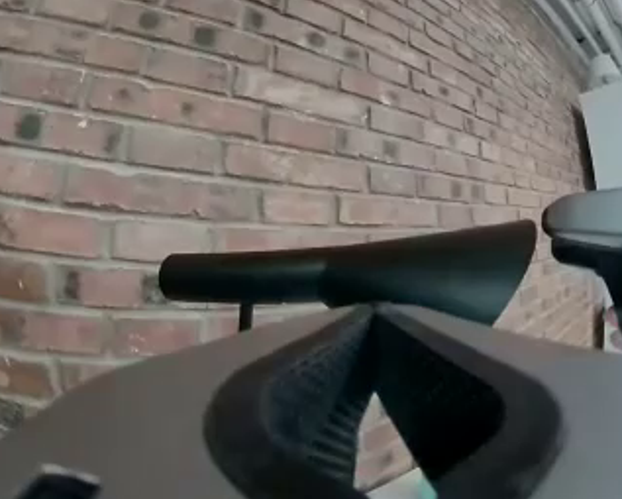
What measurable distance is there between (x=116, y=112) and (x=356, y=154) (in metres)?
0.359

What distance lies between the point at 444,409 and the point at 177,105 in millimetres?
417

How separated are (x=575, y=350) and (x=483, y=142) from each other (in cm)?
75.3

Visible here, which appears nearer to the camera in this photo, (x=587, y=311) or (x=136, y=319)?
(x=136, y=319)

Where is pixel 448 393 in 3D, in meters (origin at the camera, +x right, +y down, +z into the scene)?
(0.036, 0.043, 0.079)

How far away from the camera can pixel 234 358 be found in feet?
0.284

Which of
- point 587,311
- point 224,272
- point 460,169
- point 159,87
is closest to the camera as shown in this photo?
point 224,272

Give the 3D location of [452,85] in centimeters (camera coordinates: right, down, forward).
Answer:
(34.0, -39.0, 58.9)

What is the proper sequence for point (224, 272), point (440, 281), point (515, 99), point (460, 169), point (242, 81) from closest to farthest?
point (440, 281) → point (224, 272) → point (242, 81) → point (460, 169) → point (515, 99)

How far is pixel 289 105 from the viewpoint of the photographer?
421mm

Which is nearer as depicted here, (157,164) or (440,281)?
(440,281)

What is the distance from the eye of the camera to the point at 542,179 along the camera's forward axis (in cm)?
81.4

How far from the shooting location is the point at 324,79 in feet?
1.452

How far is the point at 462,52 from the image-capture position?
610 millimetres

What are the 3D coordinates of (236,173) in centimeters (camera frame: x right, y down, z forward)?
(-10.3, -9.9, 39.7)

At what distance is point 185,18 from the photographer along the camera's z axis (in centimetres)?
33.7

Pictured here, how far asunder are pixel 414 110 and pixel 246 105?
35.1cm

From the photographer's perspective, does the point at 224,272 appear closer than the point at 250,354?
No

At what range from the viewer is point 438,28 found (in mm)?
565

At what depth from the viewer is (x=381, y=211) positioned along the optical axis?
1.663 feet

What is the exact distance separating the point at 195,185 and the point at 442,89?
22.57 inches

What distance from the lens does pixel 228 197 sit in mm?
396

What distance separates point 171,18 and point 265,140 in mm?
228
